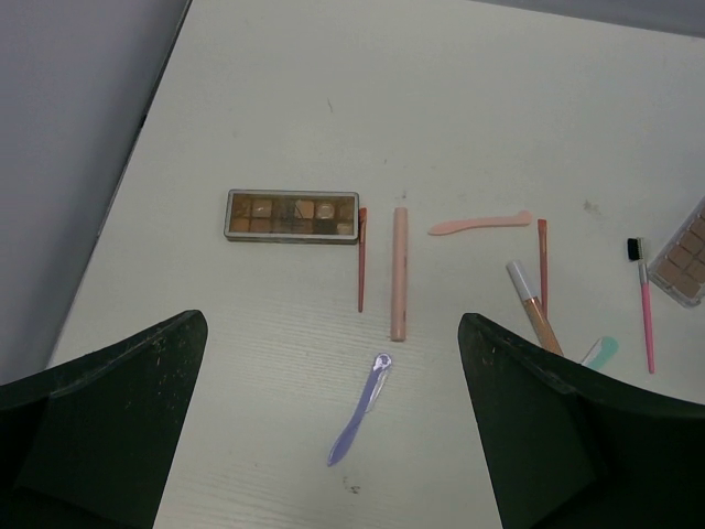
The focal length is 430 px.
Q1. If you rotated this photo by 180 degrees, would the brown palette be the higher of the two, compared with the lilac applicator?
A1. no

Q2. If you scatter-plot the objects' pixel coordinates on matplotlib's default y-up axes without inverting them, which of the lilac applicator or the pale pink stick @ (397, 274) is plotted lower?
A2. the pale pink stick

